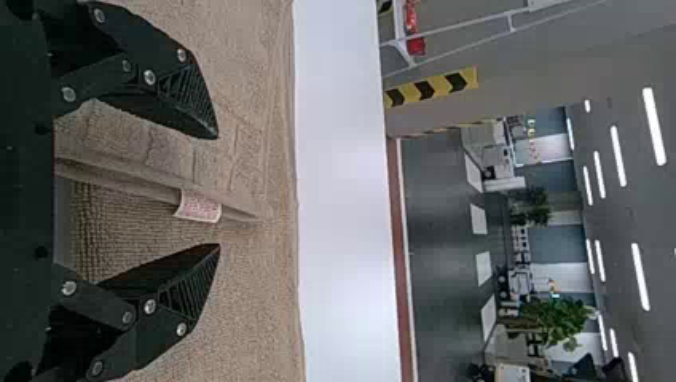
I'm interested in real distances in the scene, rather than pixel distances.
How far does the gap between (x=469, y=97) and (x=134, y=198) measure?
2292 mm

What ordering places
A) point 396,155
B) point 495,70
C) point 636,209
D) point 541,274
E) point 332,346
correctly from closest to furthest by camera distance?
point 332,346 < point 495,70 < point 396,155 < point 636,209 < point 541,274

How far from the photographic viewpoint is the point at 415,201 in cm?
347.8

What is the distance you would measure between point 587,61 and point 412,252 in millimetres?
2002

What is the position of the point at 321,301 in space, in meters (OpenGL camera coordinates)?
(-0.021, -0.108, -0.333)

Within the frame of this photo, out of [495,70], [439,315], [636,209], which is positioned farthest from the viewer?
[636,209]

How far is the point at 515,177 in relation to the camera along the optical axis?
8.445 metres

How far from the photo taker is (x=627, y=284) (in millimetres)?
7567

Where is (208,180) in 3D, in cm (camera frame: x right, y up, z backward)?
(-8.5, 0.6, -21.6)

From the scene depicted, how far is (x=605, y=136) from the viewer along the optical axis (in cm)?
792.0

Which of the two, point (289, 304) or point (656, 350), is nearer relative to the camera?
point (289, 304)

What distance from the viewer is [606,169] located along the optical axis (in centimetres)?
804.4

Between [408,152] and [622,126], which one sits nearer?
[408,152]

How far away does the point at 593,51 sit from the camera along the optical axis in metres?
1.715

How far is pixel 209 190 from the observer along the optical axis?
0.710 ft

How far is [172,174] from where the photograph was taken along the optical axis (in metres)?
0.195

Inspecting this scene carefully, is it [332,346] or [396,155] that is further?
[396,155]

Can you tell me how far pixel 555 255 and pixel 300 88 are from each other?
581.78 inches

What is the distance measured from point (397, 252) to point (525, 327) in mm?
6256

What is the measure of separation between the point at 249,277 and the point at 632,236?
8.750m

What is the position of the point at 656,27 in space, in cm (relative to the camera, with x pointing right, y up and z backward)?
(142.3, 73.7, -156.7)

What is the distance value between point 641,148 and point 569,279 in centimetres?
842.4

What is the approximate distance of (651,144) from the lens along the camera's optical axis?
17.246 feet
